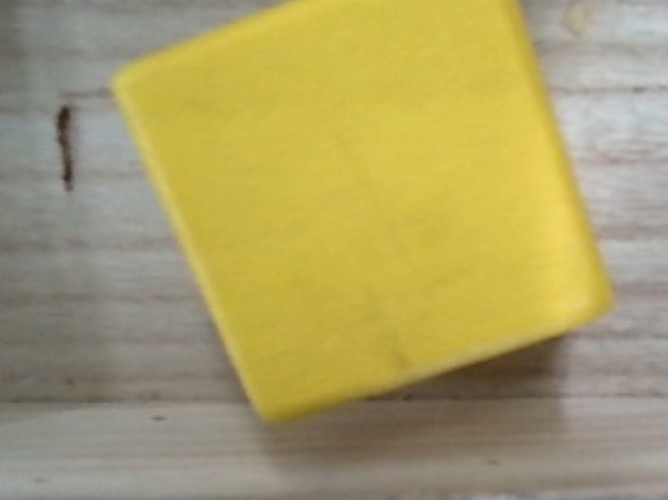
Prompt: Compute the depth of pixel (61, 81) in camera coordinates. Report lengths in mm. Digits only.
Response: 171

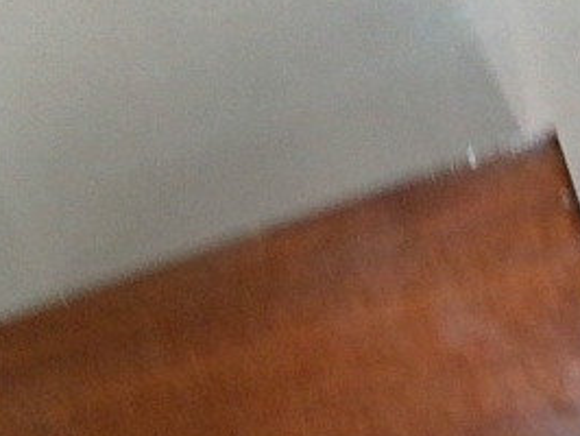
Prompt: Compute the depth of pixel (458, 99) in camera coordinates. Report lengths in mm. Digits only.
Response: 504

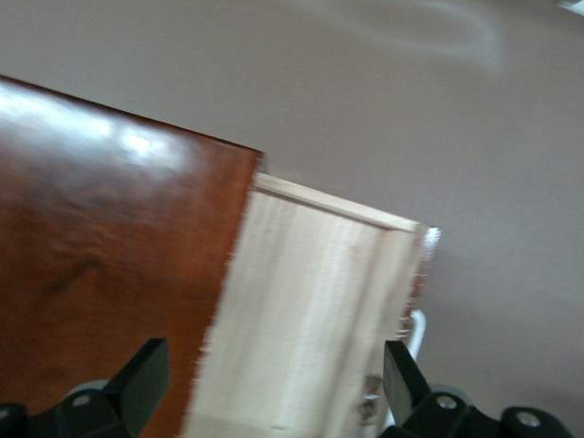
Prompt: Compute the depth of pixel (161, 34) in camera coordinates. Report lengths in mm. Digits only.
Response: 489

